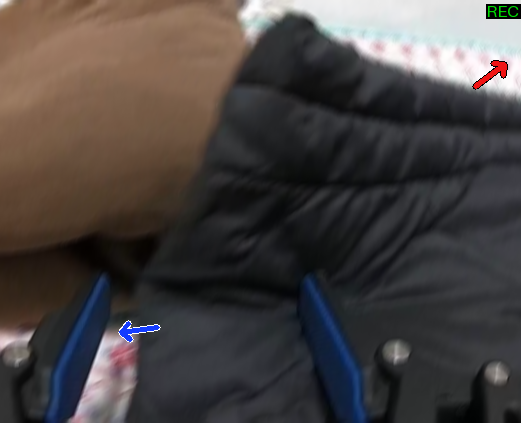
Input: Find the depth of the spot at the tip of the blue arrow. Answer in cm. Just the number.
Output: 16.3
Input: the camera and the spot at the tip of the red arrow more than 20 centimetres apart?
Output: Yes
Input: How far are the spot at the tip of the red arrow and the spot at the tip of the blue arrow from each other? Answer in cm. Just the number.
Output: 40.5
